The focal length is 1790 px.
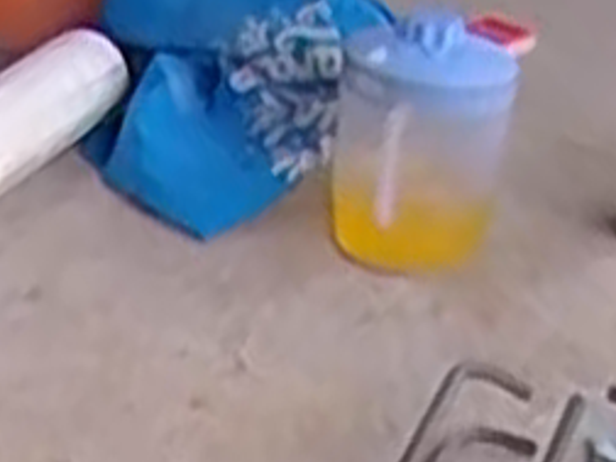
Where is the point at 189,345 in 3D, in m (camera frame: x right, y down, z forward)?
(-0.080, 0.078, 1.211)

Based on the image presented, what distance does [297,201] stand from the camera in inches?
56.89

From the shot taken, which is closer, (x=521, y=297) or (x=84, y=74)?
(x=521, y=297)

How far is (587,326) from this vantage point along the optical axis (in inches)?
53.02

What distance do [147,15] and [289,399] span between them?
0.54 metres

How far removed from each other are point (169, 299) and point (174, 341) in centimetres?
7.1

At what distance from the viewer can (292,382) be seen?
1191 millimetres

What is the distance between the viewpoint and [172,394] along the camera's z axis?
116.9 centimetres

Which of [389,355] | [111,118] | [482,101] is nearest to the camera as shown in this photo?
[389,355]

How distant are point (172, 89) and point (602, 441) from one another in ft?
1.95

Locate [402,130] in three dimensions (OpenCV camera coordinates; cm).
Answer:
(6.9, -7.3, 130.7)

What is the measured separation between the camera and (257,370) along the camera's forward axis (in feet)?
3.98

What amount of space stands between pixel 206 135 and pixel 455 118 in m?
0.24

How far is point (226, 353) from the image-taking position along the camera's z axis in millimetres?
1214

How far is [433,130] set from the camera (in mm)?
1342

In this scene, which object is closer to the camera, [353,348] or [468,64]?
[353,348]

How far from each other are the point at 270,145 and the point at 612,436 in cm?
52.2

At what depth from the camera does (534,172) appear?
5.554 feet

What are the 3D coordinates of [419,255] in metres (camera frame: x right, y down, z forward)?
(0.083, 0.018, 1.345)

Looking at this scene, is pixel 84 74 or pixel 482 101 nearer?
pixel 482 101

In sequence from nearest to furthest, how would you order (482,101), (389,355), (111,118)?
(389,355) < (482,101) < (111,118)

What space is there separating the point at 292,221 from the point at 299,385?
0.882 ft

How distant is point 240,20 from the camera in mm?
1575
